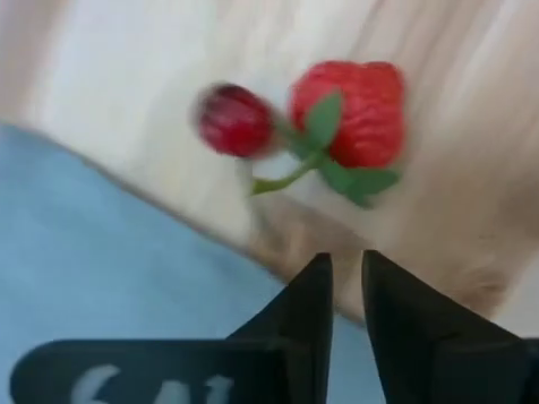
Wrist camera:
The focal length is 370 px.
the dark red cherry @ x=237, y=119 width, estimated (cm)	2.2
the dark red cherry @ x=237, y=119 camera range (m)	0.106
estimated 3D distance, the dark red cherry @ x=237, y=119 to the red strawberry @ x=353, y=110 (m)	0.034
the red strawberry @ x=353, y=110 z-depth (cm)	9.3
